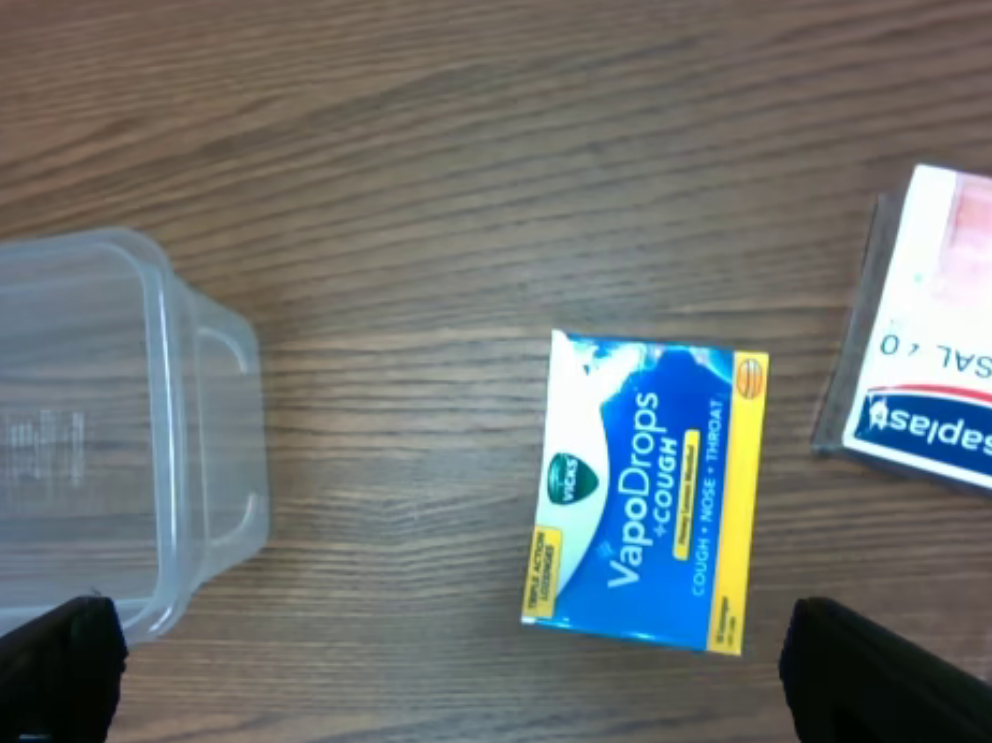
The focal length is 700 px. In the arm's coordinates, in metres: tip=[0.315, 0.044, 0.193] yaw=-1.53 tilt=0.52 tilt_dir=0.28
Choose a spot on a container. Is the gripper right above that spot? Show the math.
Container: at (11, 447)
Spot straight below the gripper: (509, 501)
Error right in the picture ≈ -0.240 m
Error up in the picture ≈ 0.020 m
Picture right, in the arm's axes = (cos(yaw), sin(yaw)) = (cos(-1.53), sin(-1.53)) = (0.041, -0.999)
Picture up, in the arm's axes = (-sin(yaw), cos(yaw)) = (0.999, 0.041)
Move = error right · picture right + error up · picture up = -0.240 · (0.041, -0.999) + 0.020 · (0.999, 0.041) = (0.010, 0.241) m
Target = tip + move = (0.315, 0.044) + (0.010, 0.241) = (0.325, 0.285) m
Length of the move = √(0.010² + 0.241²) = 0.241 m
Lined up (within 0.02 m)? 0.241 ≥ 0.02, so no
